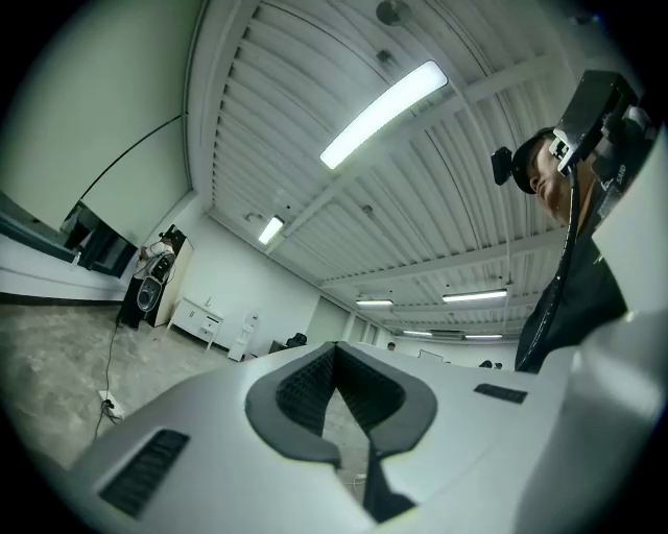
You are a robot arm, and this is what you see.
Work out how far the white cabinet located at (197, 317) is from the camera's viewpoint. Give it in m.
2.67 meters

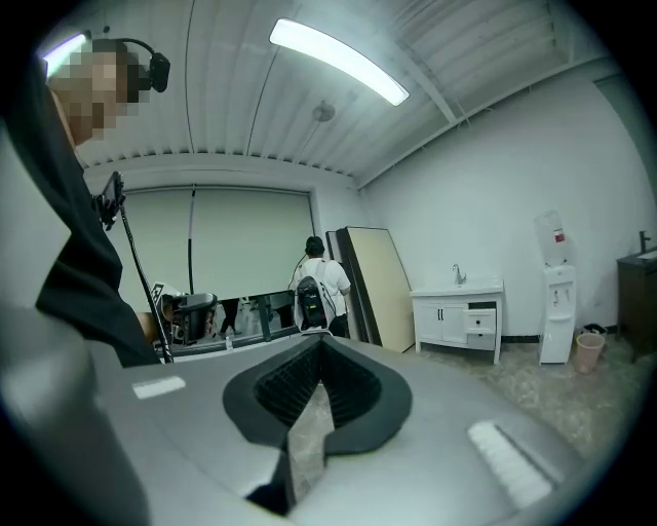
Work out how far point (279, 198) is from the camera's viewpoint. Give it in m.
2.34 meters

